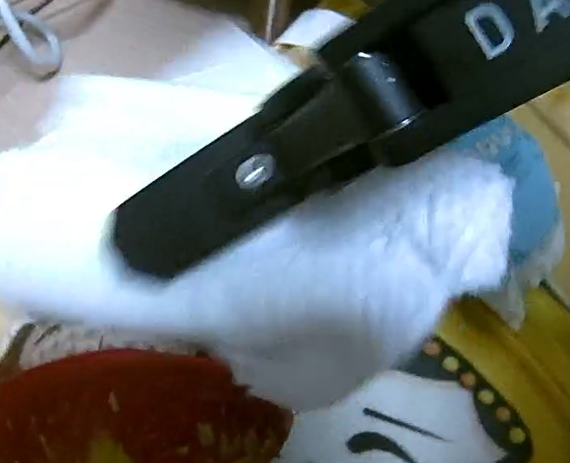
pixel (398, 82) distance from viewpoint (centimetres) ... 7.2
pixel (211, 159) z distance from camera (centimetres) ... 10.2
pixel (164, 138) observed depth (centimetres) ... 12.0
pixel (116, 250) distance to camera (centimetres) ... 11.4
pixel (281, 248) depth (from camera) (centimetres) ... 10.9
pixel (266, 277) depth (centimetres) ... 11.0
